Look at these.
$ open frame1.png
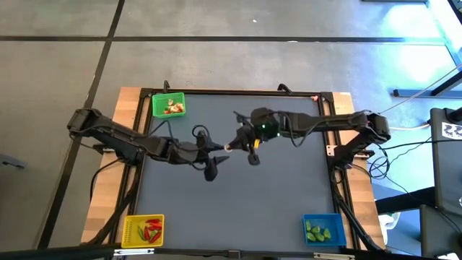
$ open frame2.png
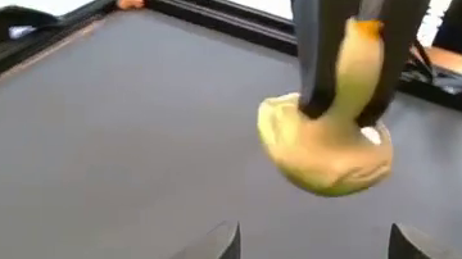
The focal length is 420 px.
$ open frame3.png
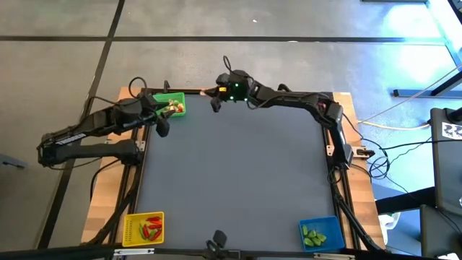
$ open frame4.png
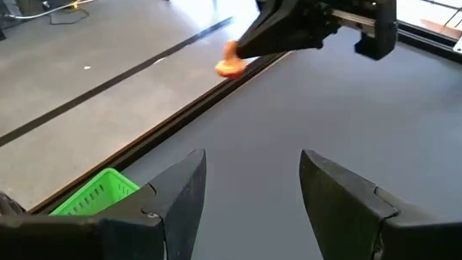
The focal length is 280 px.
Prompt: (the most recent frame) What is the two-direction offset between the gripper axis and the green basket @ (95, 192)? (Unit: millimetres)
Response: Left by 168 millimetres and down by 141 millimetres

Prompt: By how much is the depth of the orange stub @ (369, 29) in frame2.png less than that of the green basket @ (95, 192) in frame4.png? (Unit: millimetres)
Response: 242 millimetres

